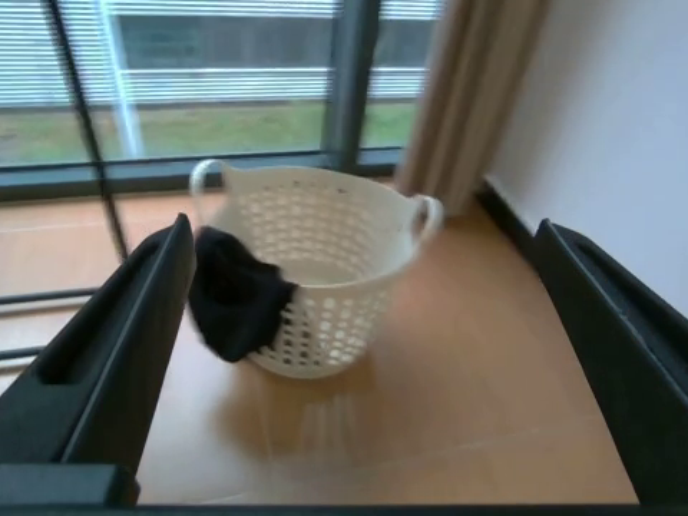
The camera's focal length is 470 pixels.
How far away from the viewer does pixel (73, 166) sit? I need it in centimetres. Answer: 134.1 centimetres.
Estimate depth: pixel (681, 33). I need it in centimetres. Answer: 84.7 centimetres.
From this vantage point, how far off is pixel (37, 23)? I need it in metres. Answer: 1.132 metres.
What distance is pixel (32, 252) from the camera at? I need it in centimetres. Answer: 112.7 centimetres.
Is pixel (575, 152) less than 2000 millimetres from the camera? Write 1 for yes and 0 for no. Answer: 1
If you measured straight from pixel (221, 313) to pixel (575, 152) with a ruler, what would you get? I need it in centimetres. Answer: 88.3 centimetres.
